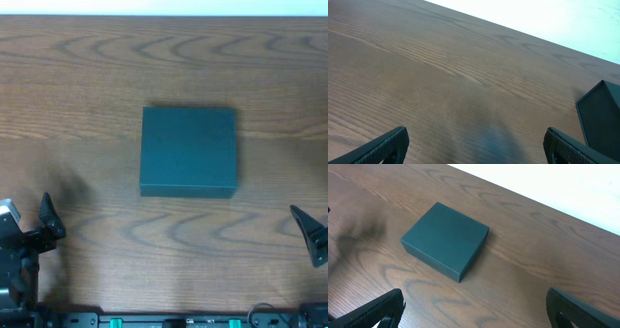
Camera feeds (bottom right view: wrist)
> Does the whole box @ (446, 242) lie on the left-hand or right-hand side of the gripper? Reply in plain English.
That's left.
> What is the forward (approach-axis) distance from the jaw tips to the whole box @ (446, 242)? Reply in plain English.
Looks like 32.0 centimetres.
